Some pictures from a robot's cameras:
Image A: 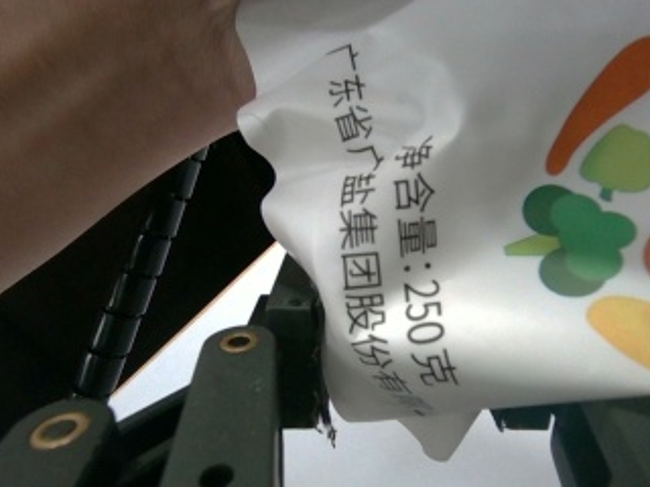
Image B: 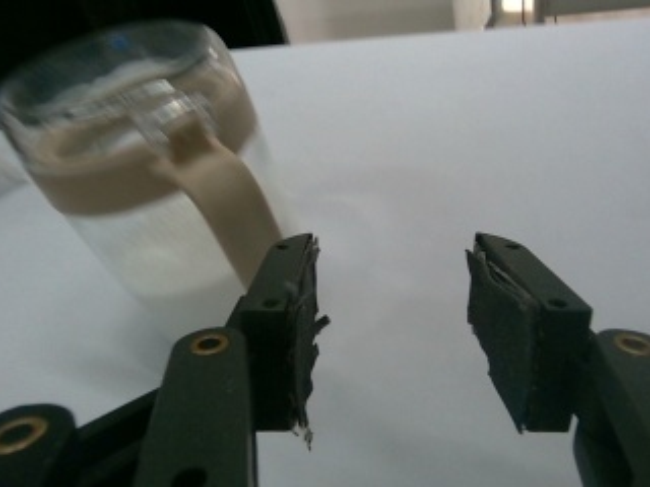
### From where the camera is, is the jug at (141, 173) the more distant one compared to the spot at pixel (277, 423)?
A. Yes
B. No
A. Yes

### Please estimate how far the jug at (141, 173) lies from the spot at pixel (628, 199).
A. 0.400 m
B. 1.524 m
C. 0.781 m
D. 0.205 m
D. 0.205 m

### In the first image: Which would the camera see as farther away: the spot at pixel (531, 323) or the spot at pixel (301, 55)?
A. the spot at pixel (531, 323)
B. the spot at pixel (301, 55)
B. the spot at pixel (301, 55)

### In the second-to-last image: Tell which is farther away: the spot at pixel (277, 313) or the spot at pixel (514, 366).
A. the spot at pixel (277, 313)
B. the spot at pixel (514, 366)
A. the spot at pixel (277, 313)

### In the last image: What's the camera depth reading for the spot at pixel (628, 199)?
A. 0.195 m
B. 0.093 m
A. 0.195 m

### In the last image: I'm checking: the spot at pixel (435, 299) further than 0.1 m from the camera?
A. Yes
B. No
A. Yes

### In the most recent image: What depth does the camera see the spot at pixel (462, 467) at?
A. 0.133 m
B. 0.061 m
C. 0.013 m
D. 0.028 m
A. 0.133 m

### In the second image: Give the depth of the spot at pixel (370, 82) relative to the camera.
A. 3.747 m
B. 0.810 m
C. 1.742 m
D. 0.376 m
D. 0.376 m

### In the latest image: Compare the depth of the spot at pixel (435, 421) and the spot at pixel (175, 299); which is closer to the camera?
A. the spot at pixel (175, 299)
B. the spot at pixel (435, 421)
B. the spot at pixel (435, 421)

